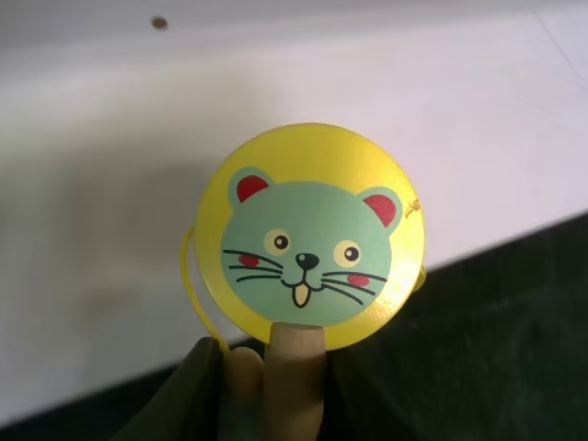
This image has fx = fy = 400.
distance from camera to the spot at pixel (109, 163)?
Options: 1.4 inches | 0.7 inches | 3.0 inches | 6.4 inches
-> 6.4 inches
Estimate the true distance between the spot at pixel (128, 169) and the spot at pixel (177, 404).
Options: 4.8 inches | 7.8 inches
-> 4.8 inches
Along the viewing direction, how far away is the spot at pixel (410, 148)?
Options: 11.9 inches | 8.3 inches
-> 8.3 inches
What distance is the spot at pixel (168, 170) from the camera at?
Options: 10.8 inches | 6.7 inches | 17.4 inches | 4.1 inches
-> 6.7 inches
